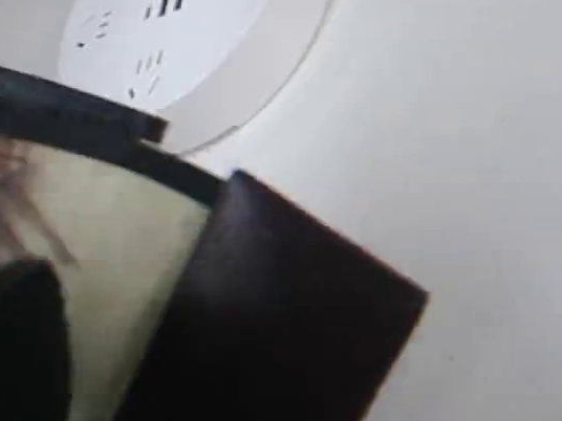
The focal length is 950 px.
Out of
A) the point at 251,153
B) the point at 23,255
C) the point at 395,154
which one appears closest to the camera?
the point at 23,255

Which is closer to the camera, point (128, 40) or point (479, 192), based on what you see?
point (479, 192)

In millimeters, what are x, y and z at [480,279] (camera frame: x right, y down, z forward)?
(61, 21, 293)

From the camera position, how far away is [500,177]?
30.4 cm

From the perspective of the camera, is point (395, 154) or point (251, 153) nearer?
point (395, 154)

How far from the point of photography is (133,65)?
1.360 feet

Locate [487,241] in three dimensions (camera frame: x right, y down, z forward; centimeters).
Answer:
(6.4, 1.0, 29.7)

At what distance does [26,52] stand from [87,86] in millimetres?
137

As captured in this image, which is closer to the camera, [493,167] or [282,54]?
[493,167]

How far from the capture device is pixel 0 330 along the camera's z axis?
105 millimetres

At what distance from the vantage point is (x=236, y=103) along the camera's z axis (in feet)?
1.296

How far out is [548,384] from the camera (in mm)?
265

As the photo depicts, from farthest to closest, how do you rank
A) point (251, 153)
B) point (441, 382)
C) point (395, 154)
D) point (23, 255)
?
1. point (251, 153)
2. point (395, 154)
3. point (441, 382)
4. point (23, 255)

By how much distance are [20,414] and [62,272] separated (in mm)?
17

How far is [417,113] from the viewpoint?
33.9cm

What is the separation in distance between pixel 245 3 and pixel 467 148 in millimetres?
123

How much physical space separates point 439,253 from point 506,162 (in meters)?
0.037

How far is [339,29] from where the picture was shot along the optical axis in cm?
38.8

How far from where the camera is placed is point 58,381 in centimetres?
12.1

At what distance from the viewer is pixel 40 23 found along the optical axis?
1.820 ft

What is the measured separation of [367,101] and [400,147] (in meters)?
0.030

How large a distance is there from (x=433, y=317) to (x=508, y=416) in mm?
40

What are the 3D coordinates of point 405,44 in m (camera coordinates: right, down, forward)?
(0.047, -0.064, 0.359)
